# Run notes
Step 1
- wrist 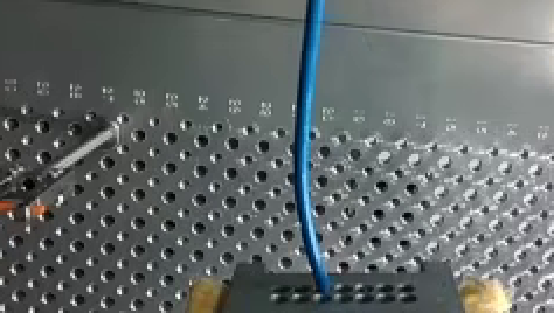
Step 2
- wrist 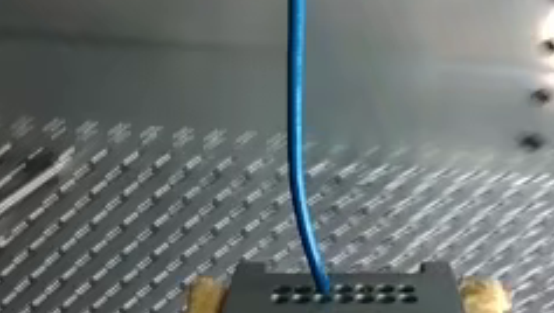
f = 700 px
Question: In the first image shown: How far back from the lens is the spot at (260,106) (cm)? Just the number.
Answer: 45.7

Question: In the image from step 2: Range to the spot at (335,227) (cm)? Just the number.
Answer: 47.0

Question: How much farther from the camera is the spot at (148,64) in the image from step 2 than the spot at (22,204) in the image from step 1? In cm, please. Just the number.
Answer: 13.7

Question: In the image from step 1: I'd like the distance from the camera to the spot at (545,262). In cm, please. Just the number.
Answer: 46.8

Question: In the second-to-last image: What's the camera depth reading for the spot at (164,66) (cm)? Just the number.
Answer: 45.5

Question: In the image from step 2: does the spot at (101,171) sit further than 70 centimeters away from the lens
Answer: No

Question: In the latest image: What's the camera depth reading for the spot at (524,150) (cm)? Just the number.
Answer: 45.2

